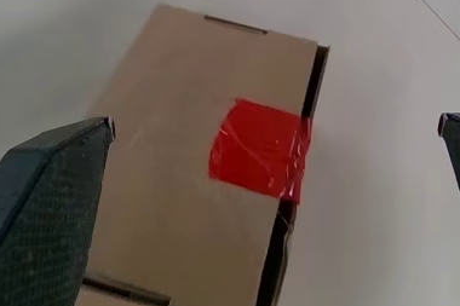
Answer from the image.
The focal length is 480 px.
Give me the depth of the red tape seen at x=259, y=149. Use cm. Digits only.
19.7
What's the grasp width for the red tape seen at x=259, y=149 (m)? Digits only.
0.038
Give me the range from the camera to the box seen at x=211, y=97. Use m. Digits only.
0.215
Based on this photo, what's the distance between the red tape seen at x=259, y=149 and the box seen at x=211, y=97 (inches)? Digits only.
1.4
